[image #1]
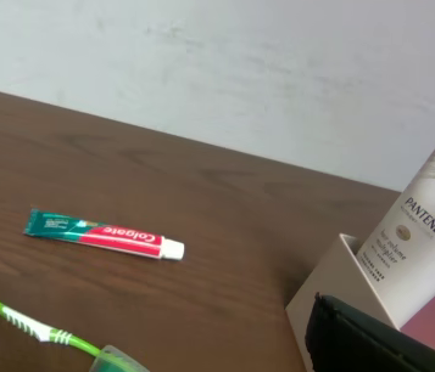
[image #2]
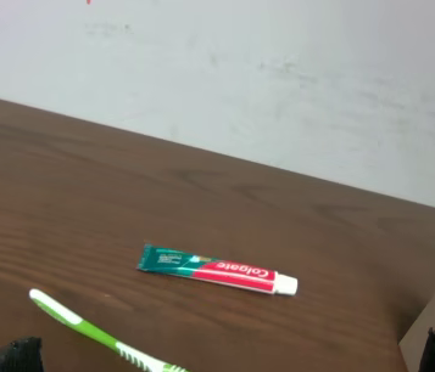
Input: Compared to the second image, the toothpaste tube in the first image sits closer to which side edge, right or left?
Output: left
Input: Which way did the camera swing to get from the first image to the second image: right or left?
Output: left
